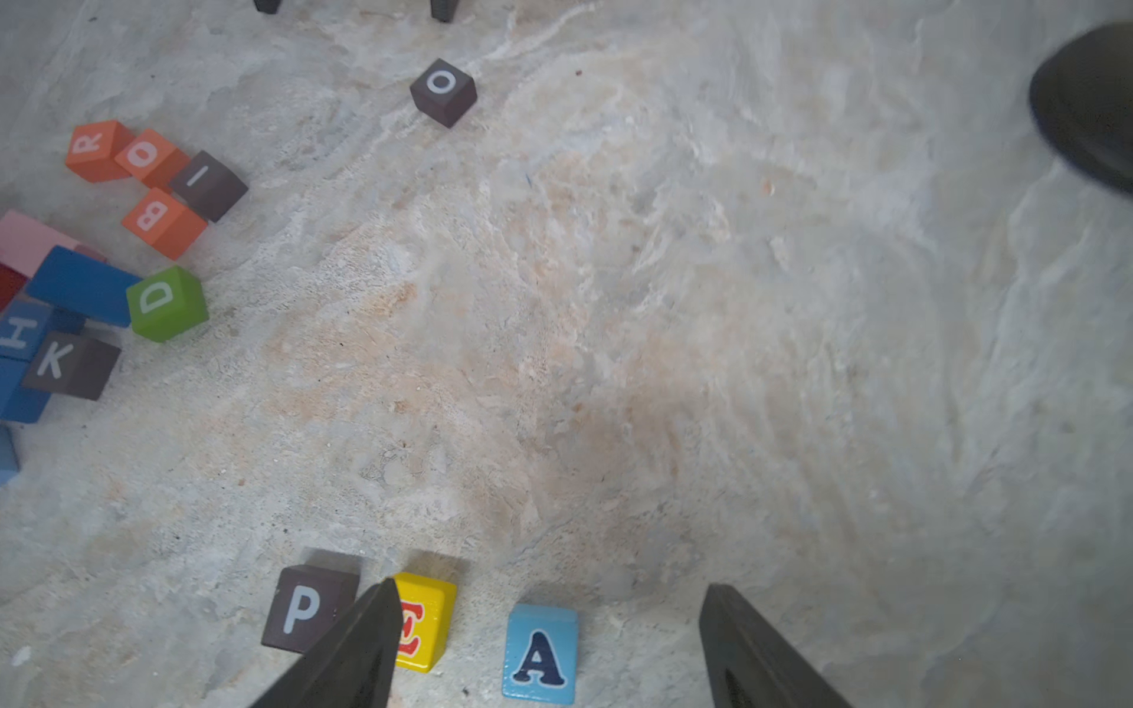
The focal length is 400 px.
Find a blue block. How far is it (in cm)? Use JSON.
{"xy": [540, 655], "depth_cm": 16.1}
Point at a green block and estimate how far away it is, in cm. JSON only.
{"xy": [167, 298], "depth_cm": 22.5}
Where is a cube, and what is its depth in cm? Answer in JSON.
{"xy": [426, 596], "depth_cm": 17.0}
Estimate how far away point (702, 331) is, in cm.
21.6
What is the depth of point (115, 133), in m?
0.263
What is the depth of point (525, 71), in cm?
27.8
